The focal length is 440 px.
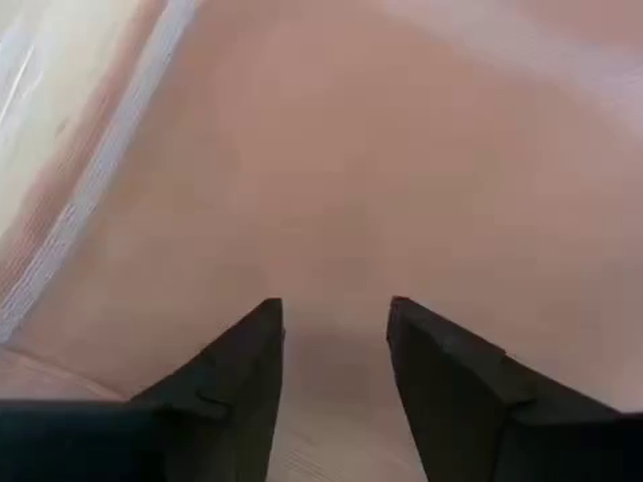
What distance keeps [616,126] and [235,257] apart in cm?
11.3

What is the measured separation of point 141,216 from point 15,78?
5.9cm

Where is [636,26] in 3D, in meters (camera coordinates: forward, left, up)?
(0.126, -0.085, 0.059)

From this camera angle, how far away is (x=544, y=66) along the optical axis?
12.6cm

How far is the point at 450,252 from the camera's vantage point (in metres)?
0.13

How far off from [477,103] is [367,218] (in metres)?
0.04

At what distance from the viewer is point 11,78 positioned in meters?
0.13

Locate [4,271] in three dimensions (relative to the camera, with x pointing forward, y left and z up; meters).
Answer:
(0.126, 0.099, -0.009)

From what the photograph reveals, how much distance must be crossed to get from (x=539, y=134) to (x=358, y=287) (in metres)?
0.07

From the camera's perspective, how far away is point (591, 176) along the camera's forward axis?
126 mm

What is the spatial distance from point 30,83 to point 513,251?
6.00 inches

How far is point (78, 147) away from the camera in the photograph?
126mm

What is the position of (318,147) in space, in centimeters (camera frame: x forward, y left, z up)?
(12.6, 0.1, 2.7)

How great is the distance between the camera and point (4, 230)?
12.6cm

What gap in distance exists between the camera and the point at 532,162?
12.6cm

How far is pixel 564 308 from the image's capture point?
12.7cm

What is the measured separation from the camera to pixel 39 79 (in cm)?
12.6

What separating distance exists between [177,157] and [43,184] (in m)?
0.04
